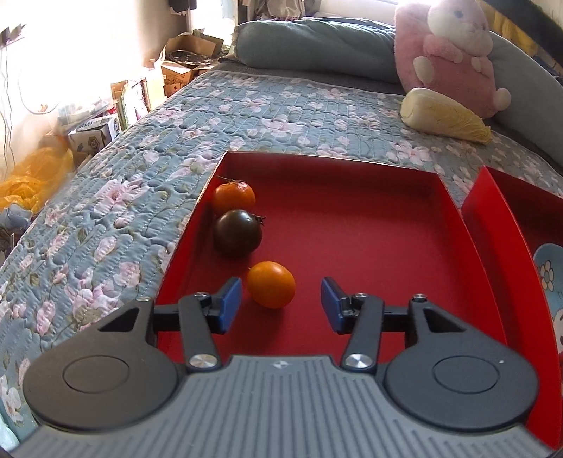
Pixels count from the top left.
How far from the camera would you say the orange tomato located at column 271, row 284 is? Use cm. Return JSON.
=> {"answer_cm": 15.4}
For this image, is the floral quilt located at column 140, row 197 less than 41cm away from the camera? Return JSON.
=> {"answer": true}
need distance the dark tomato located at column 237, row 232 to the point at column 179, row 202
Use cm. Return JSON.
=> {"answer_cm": 9.9}
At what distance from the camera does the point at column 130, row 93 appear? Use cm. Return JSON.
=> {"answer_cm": 110.0}
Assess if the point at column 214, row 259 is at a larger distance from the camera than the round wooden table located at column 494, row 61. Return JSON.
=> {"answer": null}
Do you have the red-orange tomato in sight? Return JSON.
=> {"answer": true}
